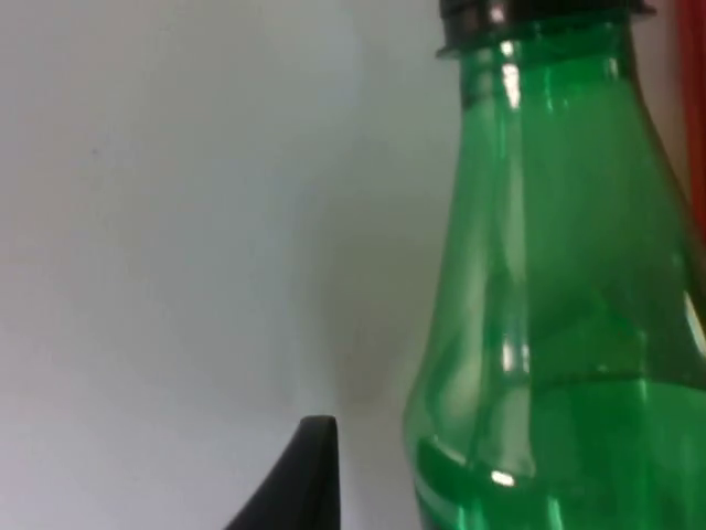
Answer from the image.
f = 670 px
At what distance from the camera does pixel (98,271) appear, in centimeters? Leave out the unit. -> 13.4
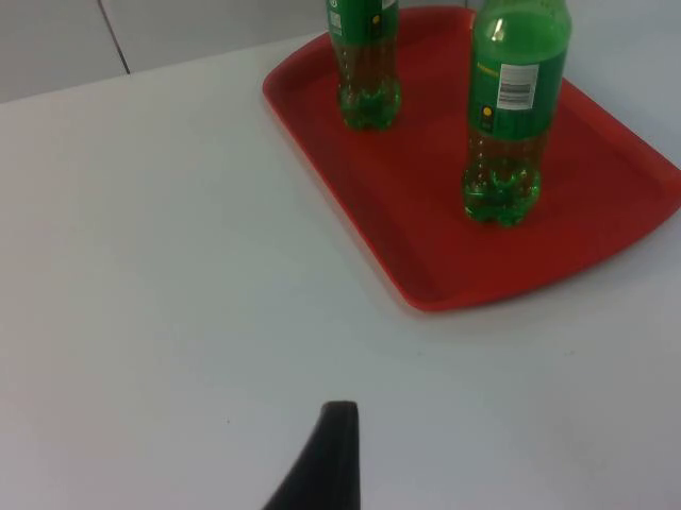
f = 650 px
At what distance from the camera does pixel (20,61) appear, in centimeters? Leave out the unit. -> 68.4
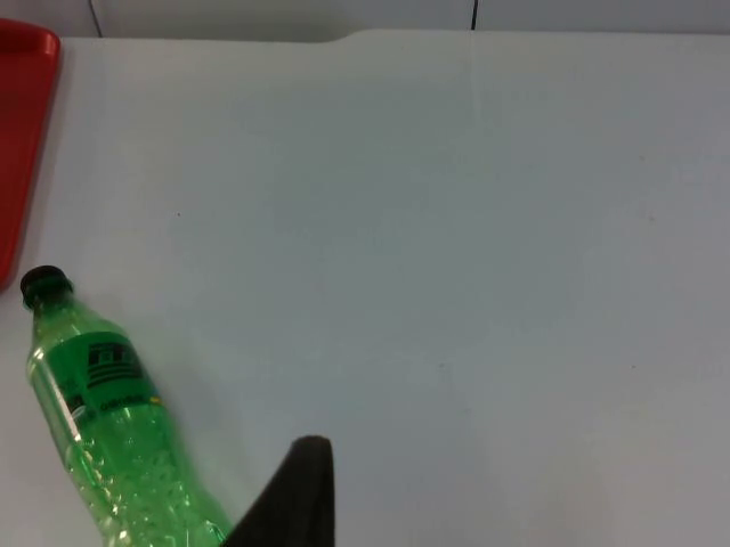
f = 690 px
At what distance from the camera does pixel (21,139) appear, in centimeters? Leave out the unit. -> 61.7
